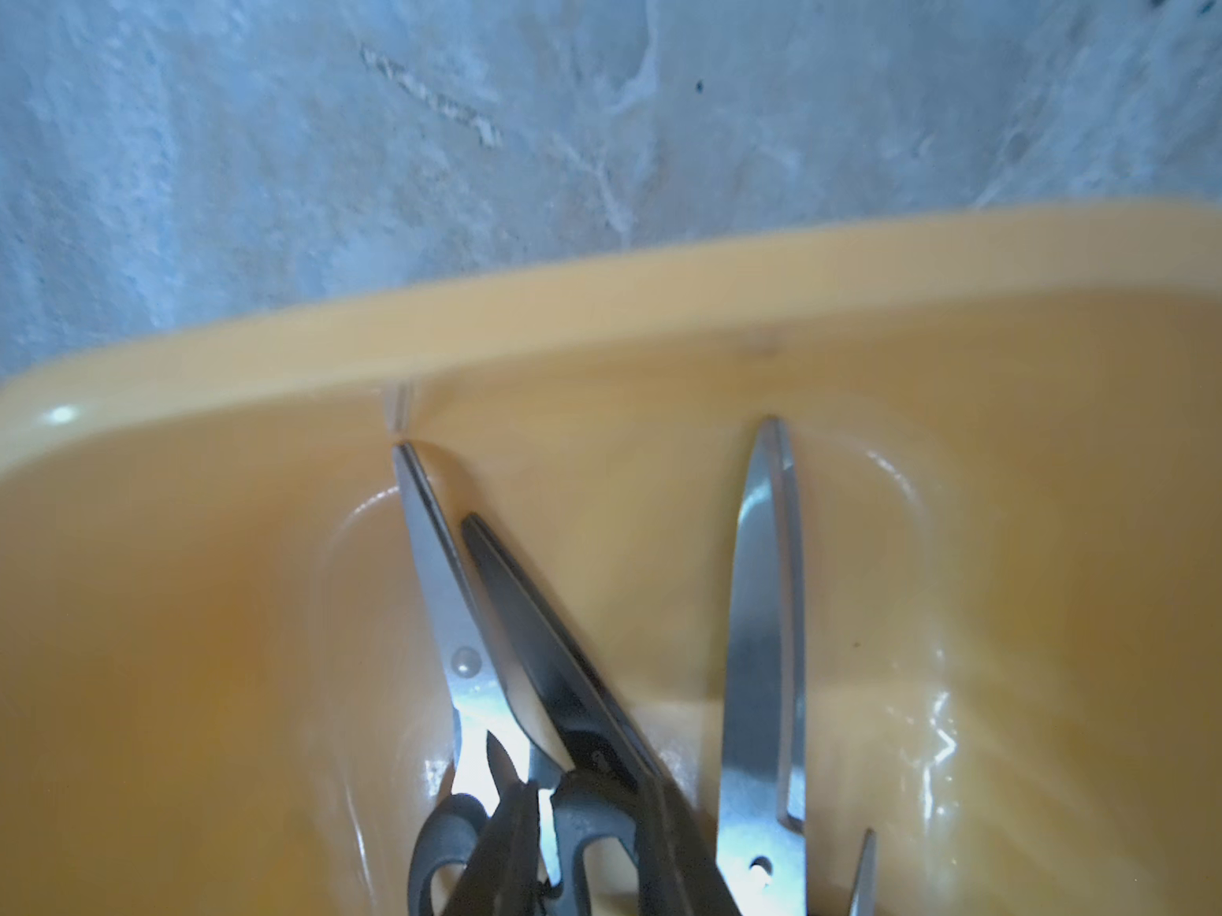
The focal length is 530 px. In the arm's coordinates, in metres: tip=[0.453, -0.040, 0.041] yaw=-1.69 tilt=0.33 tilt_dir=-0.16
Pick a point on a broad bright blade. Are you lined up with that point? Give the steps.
Broad bright blade: pixel (760, 832)
Where the gripper would land: (595, 743)
Error right in the image: about 0.033 m
Error up in the image: about -0.016 m
Image right, in the arm's axes = (cos(yaw), sin(yaw)) = (cos(-1.69), sin(-1.69)) = (-0.119, -0.993)
Image up, in the arm's axes = (-sin(yaw), cos(yaw)) = (0.993, -0.119)
Move = error right * image right + error up * image up = 0.033 * (-0.119, -0.993) + (-0.016) * (0.993, -0.119) = (-0.020, -0.031) m
New position = tip + move = (0.453, -0.040) + (-0.020, -0.031) = (0.433, -0.071) m
Length of the move = sqrt((-0.020)^2 + (-0.031)^2) = 0.037 m
Lined up (within 0.02 m)? 0.037 >= 0.02, so no
